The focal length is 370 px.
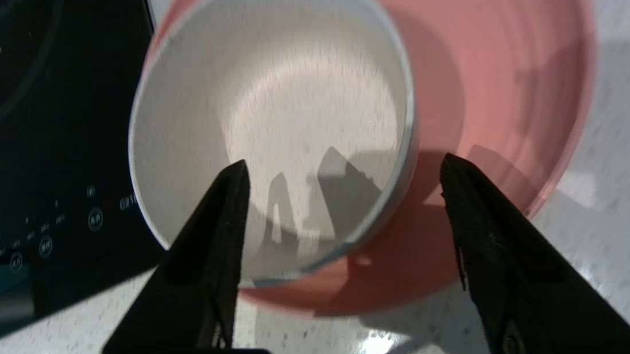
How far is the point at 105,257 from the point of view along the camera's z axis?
0.245m

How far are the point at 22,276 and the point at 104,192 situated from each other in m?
0.099

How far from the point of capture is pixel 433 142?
0.566ft

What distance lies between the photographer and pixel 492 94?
16.6 centimetres

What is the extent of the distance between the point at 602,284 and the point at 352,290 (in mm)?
98

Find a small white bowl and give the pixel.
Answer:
[265,102]

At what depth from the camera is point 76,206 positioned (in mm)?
265

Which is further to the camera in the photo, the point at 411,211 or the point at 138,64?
the point at 138,64

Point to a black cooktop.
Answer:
(31,120)

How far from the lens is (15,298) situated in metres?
0.273

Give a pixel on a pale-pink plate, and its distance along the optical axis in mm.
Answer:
[506,79], 164 mm

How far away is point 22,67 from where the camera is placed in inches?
12.52

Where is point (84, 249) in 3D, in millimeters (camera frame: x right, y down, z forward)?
(-160, 50, 255)

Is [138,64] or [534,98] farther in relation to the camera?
[138,64]

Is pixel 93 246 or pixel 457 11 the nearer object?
pixel 457 11

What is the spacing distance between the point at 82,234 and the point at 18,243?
7.2 cm

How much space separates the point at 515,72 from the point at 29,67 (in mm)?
365

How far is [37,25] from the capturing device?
1.050 feet

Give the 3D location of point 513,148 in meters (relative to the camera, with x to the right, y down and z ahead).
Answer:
(0.084, -0.012, 0.159)

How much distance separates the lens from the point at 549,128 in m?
0.154
